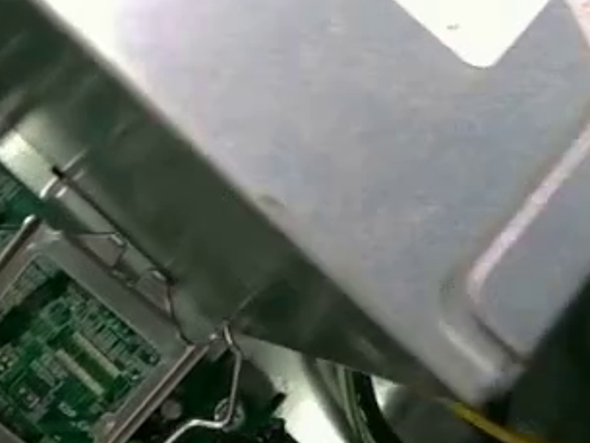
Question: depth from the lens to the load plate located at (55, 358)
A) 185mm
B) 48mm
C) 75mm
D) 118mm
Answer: A) 185mm

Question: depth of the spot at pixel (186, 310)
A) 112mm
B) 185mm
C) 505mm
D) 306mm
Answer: B) 185mm

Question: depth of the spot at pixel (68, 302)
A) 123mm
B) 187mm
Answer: B) 187mm

